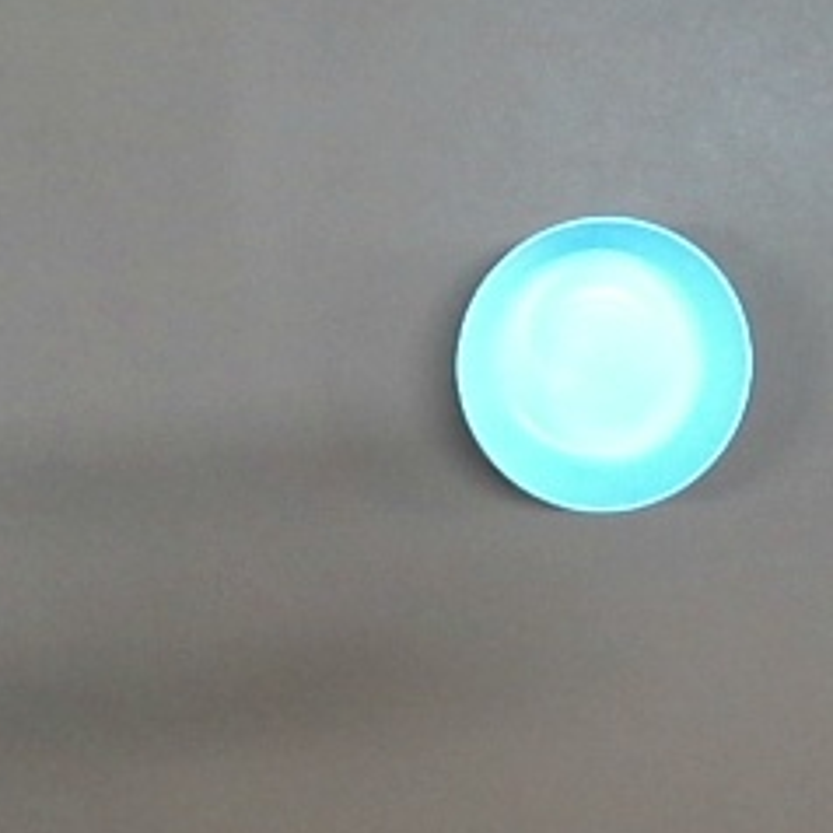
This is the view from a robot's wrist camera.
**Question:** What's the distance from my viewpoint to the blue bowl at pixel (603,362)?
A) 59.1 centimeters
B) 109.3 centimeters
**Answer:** A)

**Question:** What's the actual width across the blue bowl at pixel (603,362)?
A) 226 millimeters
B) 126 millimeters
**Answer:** B)

